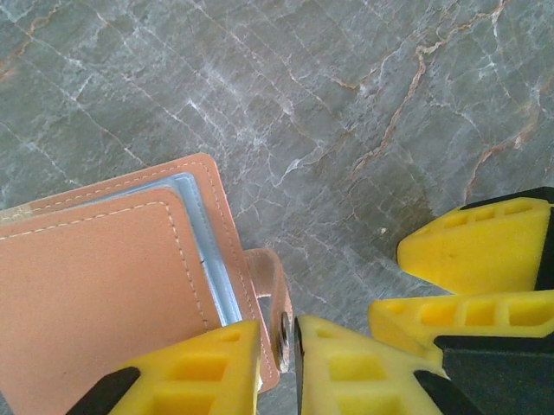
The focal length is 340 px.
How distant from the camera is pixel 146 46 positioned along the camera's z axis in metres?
0.11

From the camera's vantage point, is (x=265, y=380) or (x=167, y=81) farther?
(x=265, y=380)

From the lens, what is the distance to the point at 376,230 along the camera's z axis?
0.16 metres

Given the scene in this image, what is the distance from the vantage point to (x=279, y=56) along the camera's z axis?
0.413 feet

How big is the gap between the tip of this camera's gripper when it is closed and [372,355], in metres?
0.03

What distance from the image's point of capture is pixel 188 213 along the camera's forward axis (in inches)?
4.69

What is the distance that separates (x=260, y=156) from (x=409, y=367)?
8.9 centimetres

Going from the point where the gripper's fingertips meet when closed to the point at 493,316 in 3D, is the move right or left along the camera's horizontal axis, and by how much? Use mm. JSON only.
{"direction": "right", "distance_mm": 62}

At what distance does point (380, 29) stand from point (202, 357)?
0.456 ft

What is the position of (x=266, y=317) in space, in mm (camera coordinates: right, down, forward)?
(-3, 47, 146)

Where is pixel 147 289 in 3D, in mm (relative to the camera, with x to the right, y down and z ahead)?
(-38, 25, 103)

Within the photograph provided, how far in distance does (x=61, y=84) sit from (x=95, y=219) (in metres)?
0.04

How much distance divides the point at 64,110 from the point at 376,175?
122 mm

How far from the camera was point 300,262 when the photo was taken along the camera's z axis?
5.76 inches

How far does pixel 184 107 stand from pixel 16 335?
8.5 centimetres

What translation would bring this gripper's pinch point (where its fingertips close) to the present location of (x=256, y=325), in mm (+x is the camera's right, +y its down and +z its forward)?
(-5, -5, -8)

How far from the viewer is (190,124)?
11.9 cm

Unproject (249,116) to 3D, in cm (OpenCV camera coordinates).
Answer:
(-0.9, -3.4, 12.6)

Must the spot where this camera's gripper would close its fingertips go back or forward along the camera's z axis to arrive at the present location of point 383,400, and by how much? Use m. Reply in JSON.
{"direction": "back", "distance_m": 0.036}

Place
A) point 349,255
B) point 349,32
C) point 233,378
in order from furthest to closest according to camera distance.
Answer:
point 349,255, point 349,32, point 233,378

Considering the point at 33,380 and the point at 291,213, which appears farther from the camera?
the point at 291,213

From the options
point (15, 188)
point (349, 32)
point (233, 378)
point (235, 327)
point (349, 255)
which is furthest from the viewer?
point (349, 255)

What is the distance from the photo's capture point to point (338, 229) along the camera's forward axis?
150 mm

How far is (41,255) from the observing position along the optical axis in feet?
0.31

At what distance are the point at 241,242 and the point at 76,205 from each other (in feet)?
0.19

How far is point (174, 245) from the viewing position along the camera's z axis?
4.15 inches
